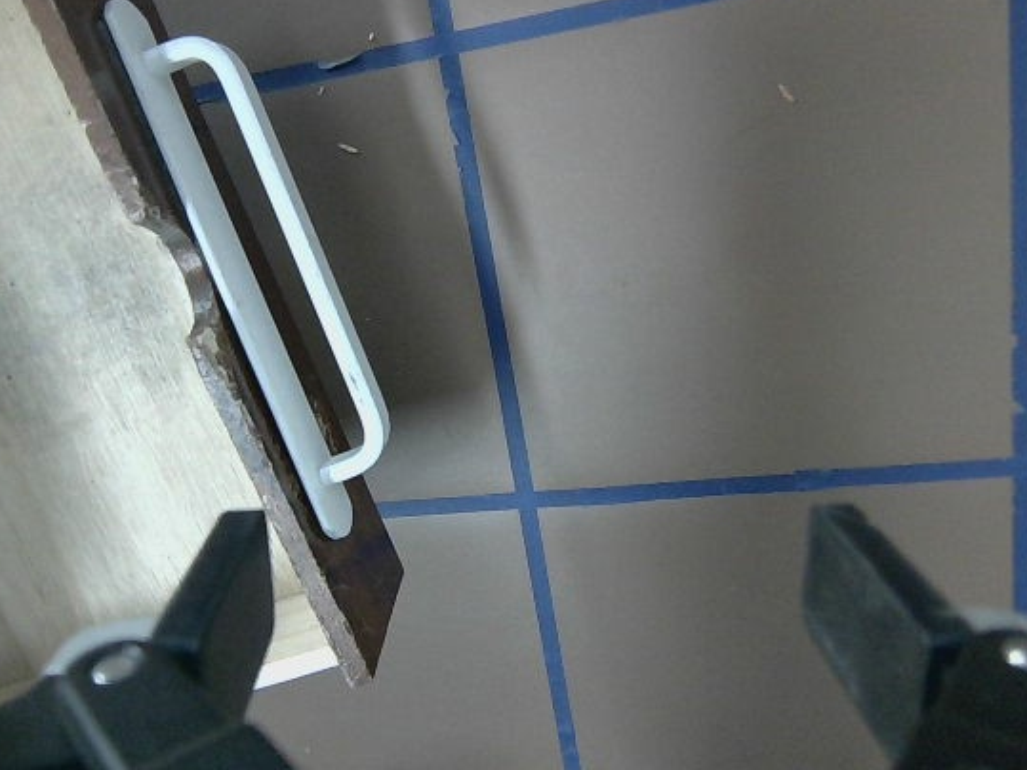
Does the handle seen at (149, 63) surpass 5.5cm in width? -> no
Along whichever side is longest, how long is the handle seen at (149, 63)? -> approximately 16cm
